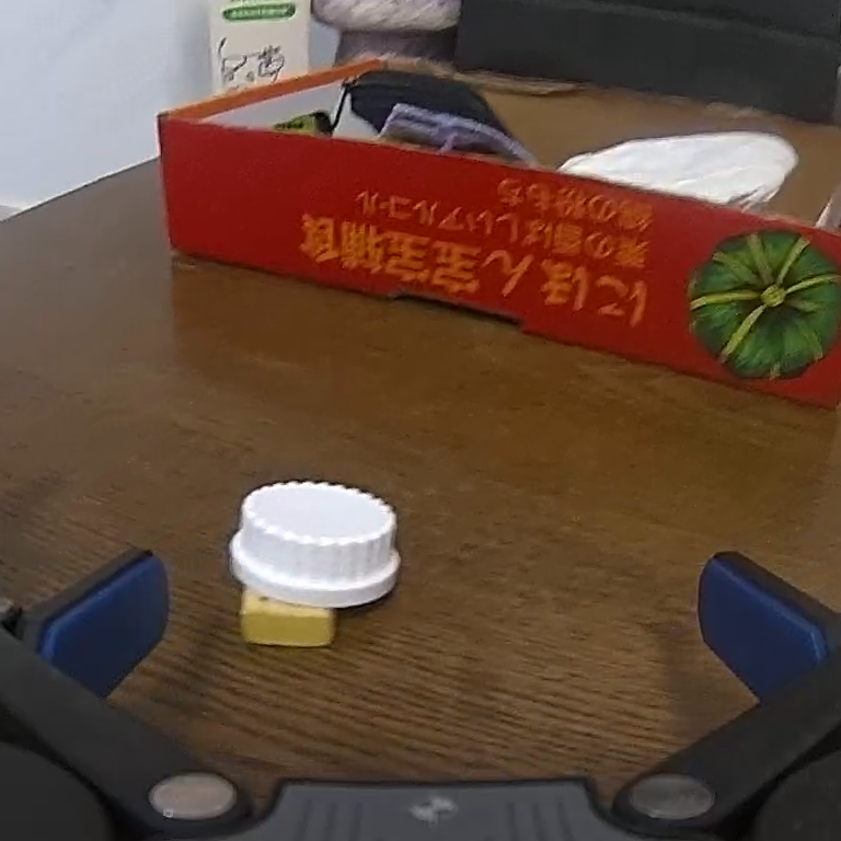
(1) teleop here, will the white cap located at 309,542 fit between the pads at 5 centimeters open? Yes or no?
Solution: Yes.
(2) Tell me how far into the scene the red cardboard box sits, measured from the camera. Tell me briefly.
Solution: 28.5 centimeters from the camera.
(3) What is the true 3D distance from the red cardboard box located at 728,295 to the white cap located at 309,542? Answer in a sentence.
Solution: That's roughly 18.3 centimeters.
